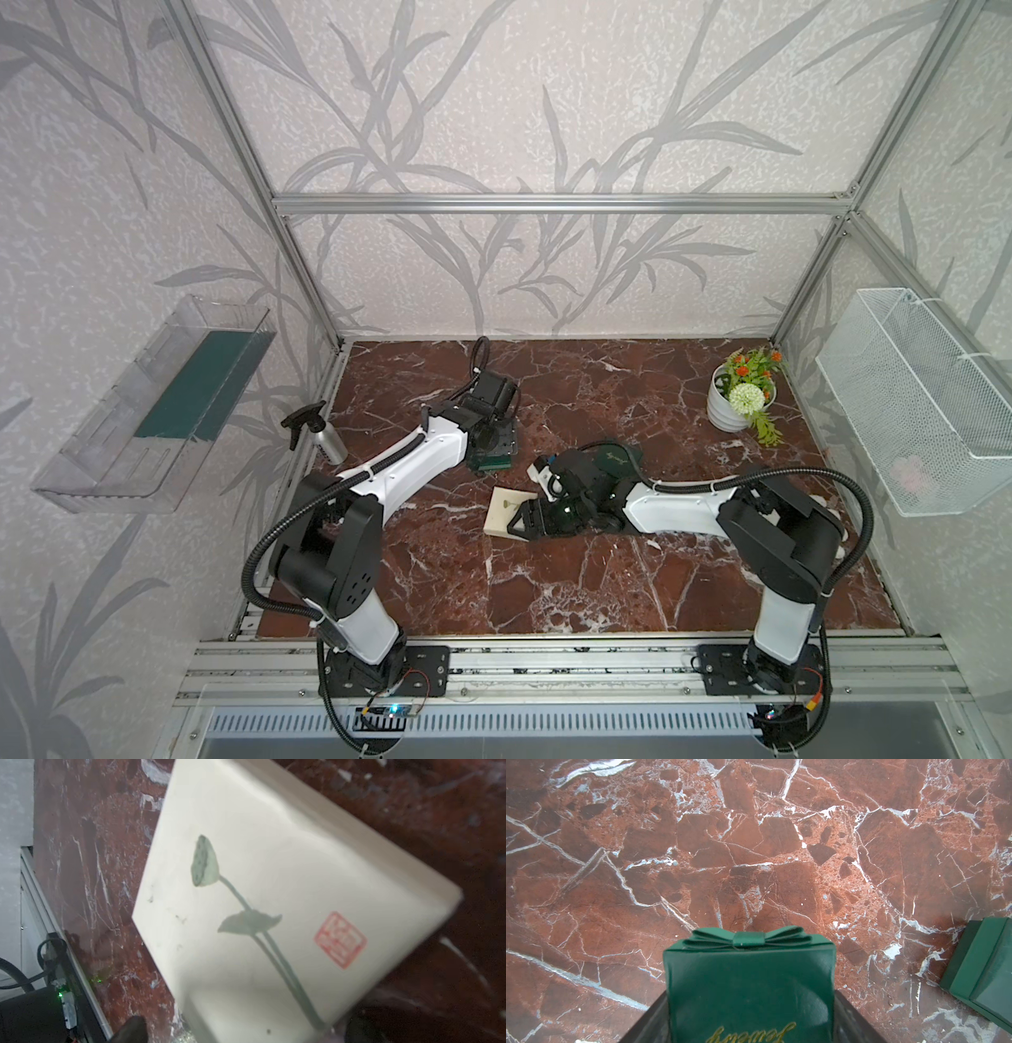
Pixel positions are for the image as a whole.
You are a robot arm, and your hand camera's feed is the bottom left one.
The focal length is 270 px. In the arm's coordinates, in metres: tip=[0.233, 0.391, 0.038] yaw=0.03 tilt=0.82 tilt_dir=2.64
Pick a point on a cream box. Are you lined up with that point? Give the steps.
Cream box: at (268, 864)
Going straight down, the gripper lands at: (246, 1027)
Error right in the image: about 0.019 m
Error up in the image: about 0.055 m
Image right, in the arm's axes = (cos(yaw), sin(yaw)) = (cos(0.03), sin(0.03)) = (1.000, 0.030)
Image up, in the arm's axes = (-sin(yaw), cos(yaw)) = (-0.030, 1.000)
Move = error right * image right + error up * image up = 0.019 * (1.000, 0.030) + 0.055 * (-0.030, 1.000) = (0.017, 0.056) m
Goal = tip + move = (0.233, 0.391) + (0.017, 0.056) = (0.250, 0.447) m
Distance to move = sqrt(0.017^2 + 0.056^2) = 0.059 m
Lined up (within 0.02 m)? 0.059 >= 0.02, so no
